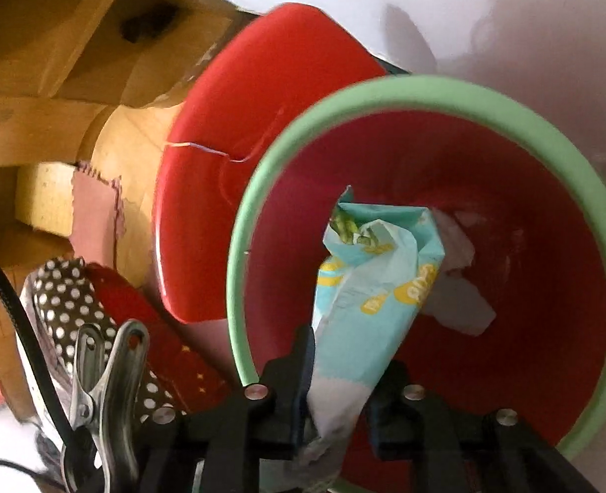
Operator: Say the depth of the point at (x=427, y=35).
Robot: 27.1 cm
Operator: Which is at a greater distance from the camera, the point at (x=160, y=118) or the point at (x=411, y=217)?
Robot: the point at (x=160, y=118)
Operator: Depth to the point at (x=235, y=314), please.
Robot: 19.1 cm
